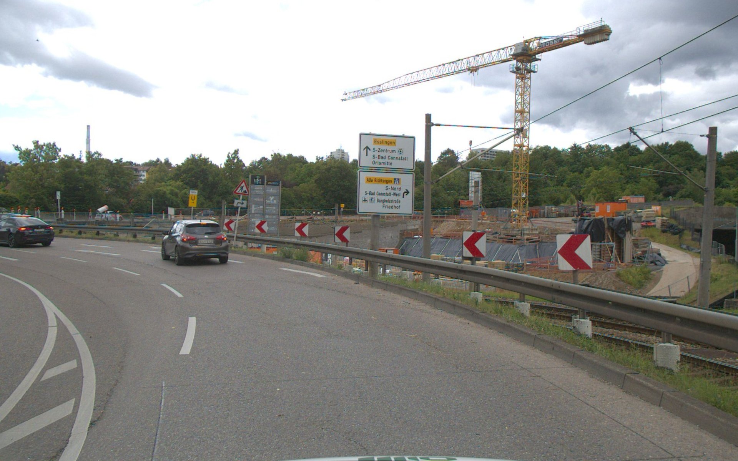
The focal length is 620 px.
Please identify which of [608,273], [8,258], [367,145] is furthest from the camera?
[608,273]

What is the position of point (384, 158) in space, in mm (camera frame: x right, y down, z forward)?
(277, -1940, 18571)

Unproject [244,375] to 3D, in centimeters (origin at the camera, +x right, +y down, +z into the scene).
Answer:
(-134, 146, 638)

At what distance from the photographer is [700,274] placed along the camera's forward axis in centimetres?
6099

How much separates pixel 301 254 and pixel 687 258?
222 ft

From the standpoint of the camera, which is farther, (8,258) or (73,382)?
(8,258)

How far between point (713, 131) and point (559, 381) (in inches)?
708

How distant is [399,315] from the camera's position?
10479 mm

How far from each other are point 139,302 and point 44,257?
1601cm

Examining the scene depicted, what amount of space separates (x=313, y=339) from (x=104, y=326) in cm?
352

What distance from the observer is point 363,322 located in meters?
9.72

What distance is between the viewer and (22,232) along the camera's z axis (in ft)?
101

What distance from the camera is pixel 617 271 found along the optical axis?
59606mm

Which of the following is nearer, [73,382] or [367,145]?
[73,382]

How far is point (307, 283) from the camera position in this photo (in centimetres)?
1606

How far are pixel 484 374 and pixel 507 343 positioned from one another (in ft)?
5.84

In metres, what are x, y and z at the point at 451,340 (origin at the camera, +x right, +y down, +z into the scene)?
(1.01, 1.42, 8.15)

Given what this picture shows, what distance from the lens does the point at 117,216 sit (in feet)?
261

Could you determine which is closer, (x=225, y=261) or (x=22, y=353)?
(x=22, y=353)

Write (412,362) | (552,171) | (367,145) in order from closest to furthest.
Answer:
(412,362)
(367,145)
(552,171)

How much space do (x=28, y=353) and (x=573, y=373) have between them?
6424 mm

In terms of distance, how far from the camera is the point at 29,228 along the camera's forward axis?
30898 mm

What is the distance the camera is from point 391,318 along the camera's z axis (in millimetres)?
10077
